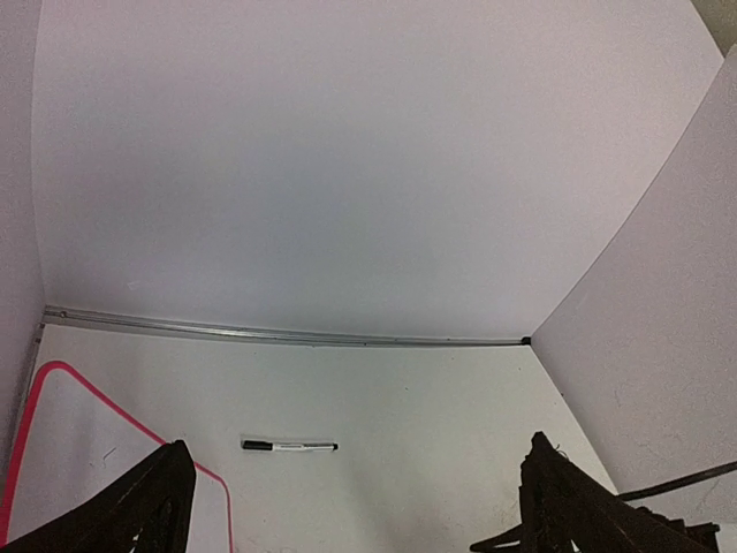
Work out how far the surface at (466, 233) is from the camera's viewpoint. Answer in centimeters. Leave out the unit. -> 67.8
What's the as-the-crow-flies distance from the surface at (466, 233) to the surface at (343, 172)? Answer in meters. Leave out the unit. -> 0.270
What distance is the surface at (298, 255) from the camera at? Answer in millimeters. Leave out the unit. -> 606
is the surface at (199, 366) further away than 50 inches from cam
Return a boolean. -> false
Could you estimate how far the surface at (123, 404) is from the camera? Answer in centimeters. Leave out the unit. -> 46.1
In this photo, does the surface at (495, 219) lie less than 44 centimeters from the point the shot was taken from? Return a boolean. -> false
